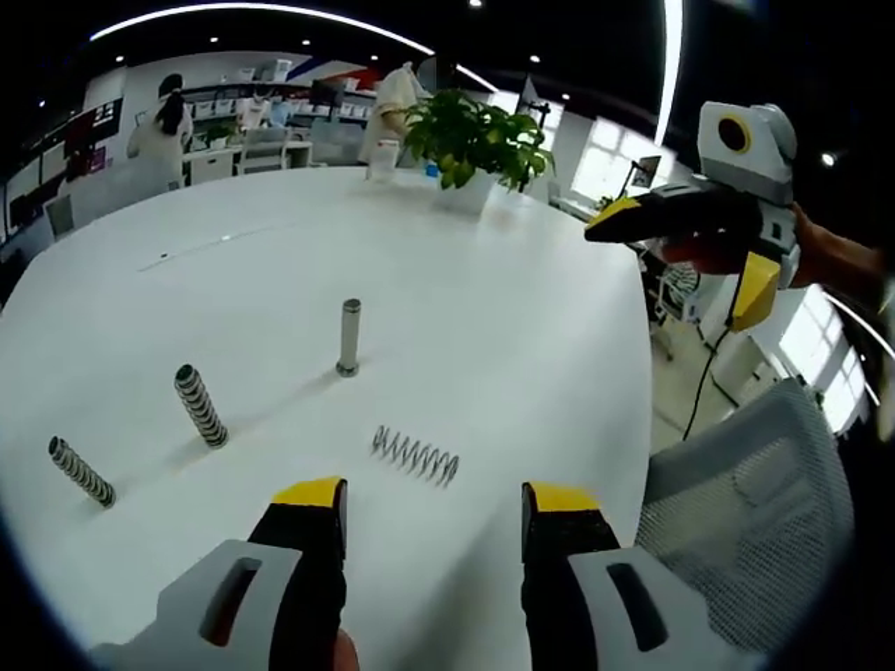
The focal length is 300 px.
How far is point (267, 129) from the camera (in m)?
1.791
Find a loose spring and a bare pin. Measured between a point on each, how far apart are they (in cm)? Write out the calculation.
Loose spring: pixel (416, 455), depth ≈ 17.2 cm
Bare pin: pixel (348, 337), depth ≈ 18.8 cm
Gap in the image plane ≈ 8.5 cm
Depth gap = 18.8 - 17.2 = 1.6 cm
Total distance = √(gap in the image plane² + depth gap²) = √(8.5² + 1.6²) = 8.6 cm
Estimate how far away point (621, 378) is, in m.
0.298
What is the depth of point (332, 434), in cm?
16.7
